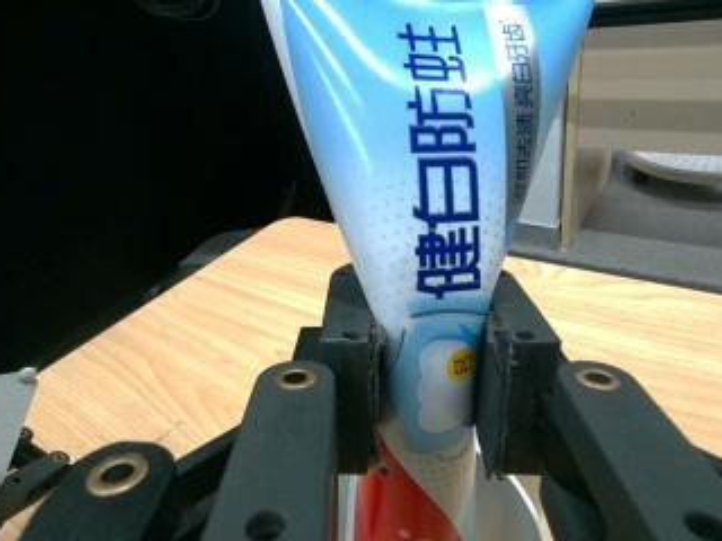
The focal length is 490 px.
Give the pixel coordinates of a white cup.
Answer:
(513, 510)

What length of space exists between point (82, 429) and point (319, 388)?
1.061 feet

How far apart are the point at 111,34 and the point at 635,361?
1367 millimetres

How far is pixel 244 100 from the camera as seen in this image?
1.586 metres

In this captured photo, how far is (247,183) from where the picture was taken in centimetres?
169.0

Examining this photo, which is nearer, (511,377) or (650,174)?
(511,377)

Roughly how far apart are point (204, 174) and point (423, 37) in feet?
5.177

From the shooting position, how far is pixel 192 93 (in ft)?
4.706

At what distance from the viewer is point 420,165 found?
0.075 meters

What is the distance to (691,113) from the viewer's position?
3.734 feet

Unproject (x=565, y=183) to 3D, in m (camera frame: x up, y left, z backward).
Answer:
(0.252, -0.592, -1.399)

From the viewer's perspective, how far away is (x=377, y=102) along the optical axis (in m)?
0.073

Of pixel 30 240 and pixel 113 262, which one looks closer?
pixel 30 240

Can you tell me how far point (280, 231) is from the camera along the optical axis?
1.747 ft

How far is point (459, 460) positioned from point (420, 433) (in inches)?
0.42

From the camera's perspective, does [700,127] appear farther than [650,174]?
No

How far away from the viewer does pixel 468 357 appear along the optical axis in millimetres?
84

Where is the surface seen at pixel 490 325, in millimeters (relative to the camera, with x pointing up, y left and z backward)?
(-9, -22, -82)
